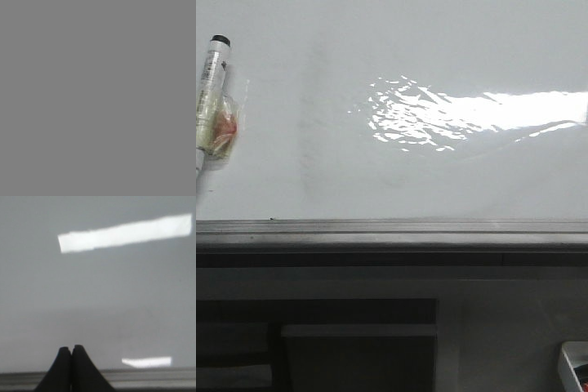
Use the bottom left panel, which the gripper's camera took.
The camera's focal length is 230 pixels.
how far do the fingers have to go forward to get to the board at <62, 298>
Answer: About 12.4 centimetres.
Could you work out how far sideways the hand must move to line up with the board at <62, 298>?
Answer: 1.0 centimetres to the left.
